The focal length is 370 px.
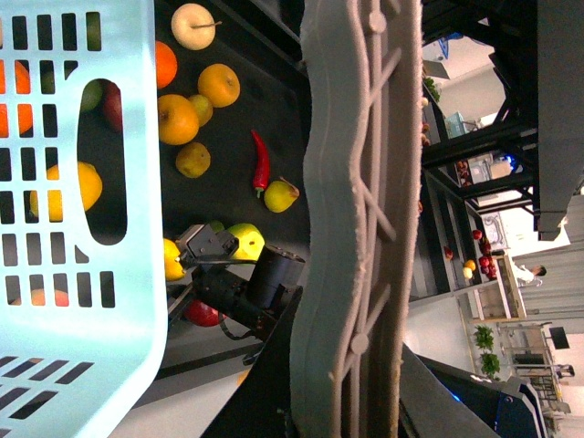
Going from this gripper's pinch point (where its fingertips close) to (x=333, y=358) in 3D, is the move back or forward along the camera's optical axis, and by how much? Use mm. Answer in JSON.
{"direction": "back", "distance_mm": 39}

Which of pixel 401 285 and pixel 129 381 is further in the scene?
pixel 129 381

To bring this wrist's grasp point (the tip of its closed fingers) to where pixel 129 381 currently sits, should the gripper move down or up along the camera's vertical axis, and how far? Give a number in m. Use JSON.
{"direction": "down", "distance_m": 0.067}

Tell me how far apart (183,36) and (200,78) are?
7.9 centimetres

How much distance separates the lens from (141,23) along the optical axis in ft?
0.712

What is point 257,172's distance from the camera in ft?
2.614

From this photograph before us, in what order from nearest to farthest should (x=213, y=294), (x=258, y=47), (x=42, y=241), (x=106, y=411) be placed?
1. (x=106, y=411)
2. (x=42, y=241)
3. (x=213, y=294)
4. (x=258, y=47)

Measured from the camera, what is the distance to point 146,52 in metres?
0.215

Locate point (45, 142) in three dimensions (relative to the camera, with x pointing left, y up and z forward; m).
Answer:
(0.166, 0.054, 0.243)

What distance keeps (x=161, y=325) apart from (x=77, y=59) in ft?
0.573

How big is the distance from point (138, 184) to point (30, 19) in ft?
0.471

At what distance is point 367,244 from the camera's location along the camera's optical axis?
0.066 meters

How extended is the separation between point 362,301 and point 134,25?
228mm

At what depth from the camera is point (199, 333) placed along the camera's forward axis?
564 mm

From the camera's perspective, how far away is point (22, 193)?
24.7cm

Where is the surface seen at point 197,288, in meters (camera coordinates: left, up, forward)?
(0.123, -0.086, 0.479)

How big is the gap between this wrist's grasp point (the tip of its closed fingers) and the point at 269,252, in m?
0.335

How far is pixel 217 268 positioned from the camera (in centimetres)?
49.3

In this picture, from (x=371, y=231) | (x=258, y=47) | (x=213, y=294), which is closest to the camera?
(x=371, y=231)

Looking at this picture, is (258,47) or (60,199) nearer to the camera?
(60,199)

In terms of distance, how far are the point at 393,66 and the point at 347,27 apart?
0.037 ft

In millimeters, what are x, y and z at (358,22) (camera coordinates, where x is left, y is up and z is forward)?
(-12, 37, 66)

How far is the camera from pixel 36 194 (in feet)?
0.815

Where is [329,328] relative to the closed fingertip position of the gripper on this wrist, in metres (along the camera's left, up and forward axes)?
(0.002, 0.003, -0.038)

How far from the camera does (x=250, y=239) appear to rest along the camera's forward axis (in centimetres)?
64.2

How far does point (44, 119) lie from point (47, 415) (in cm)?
18.6

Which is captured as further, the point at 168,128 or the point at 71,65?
the point at 168,128
